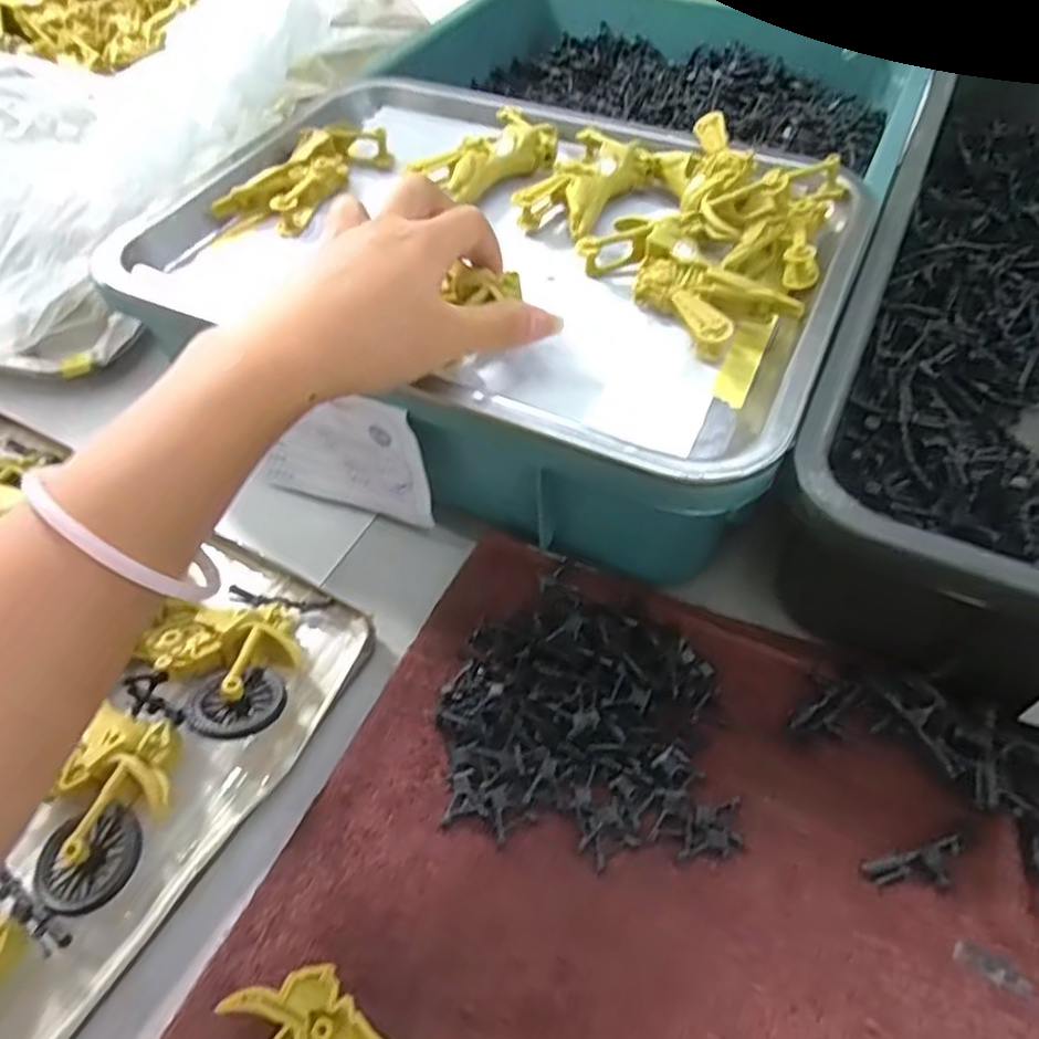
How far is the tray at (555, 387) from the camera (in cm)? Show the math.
Edge pixels: (118, 229), (809, 388)
True span ≈ 37.9 cm
Span in pixels = sqrt((809 - 118)^2 + (388 - 229)^2) = 709 px
Focal length ≈ 720 px
Distance from the camera = focal length * true span / span in pixels = 720 * 37.9 / 709 = 38.5 cm
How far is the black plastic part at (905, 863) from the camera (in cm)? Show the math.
Edge pixels: (861, 874), (962, 841)
True span ≈ 4.0 cm
Span in pixels = sqrt((962 - 861)^2 + (874 - 841)^2) = 106 px
Distance from the camera = focal length * true span / span in pixels = 720 * 4.0 / 106 = 27.2 cm
